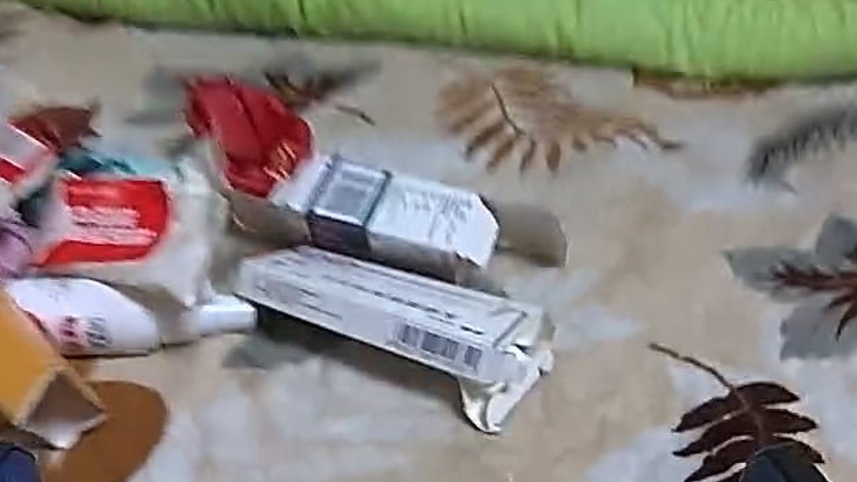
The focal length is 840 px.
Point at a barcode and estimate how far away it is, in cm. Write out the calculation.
Pixel: (410, 337)
Edges: (394, 330), (480, 364)
Apparent size = sqrt((480 - 394)^2 + (364 - 330)^2) = 92 px
Actual size ≈ 3.3 cm
Distance from the camera = focal length * actual size / apparent size = 840 * 3.3 / 92 = 30.1 cm
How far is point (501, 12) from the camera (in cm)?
58.2
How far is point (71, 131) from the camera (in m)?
0.404
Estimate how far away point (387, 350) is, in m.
0.297
